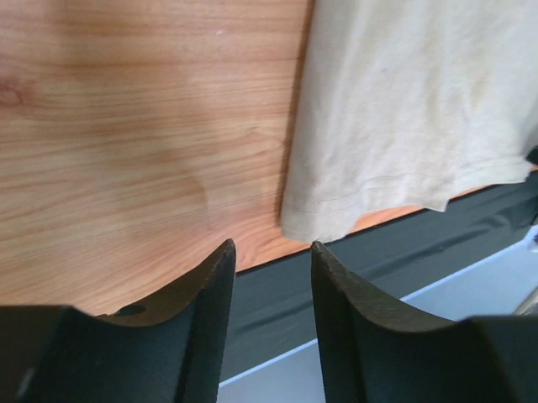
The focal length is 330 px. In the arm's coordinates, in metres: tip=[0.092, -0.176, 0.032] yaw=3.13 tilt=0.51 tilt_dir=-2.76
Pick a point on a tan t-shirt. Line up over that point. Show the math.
Tan t-shirt: at (419, 88)
Spot straight below the gripper: (249, 215)
Gap right in the picture ≈ 0.095 m
Gap up in the picture ≈ 0.052 m
Picture right, in the arm's axes = (cos(yaw), sin(yaw)) = (cos(3.13), sin(3.13)) = (-1.000, 0.012)
Picture up, in the arm's axes = (-sin(yaw), cos(yaw)) = (-0.012, -1.000)
Move = gap right * picture right + gap up * picture up = 0.095 * (-1.000, 0.012) + 0.052 * (-0.012, -1.000) = (-0.096, -0.051) m
Target = tip + move = (0.092, -0.176) + (-0.096, -0.051) = (-0.004, -0.227) m
Length of the move = sqrt((-0.096)^2 + (-0.051)^2) = 0.109 m
Lined up to begin with (within 0.02 m)? 0.109 >= 0.02, so no
